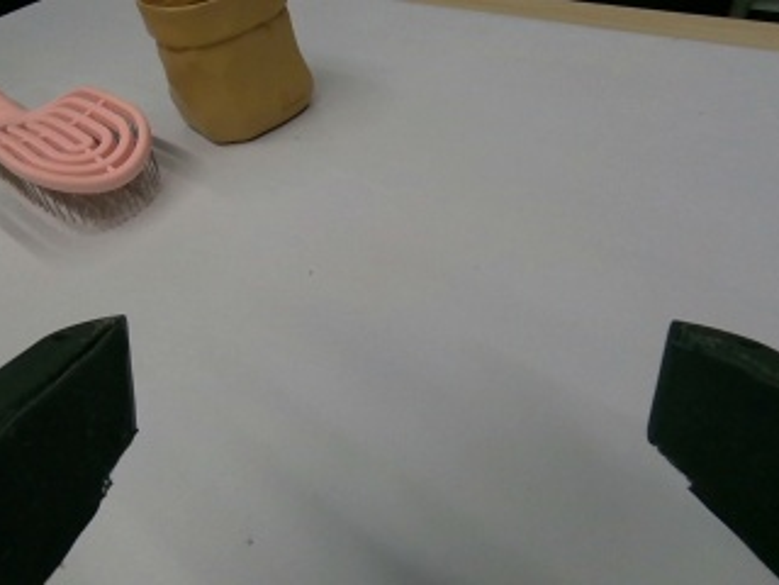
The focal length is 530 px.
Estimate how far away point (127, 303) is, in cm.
23.2
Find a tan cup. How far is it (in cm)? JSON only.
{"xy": [239, 79], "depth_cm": 28.4}
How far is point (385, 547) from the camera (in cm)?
14.9
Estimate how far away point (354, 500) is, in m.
0.159
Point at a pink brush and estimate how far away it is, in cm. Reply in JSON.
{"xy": [66, 149], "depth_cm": 27.0}
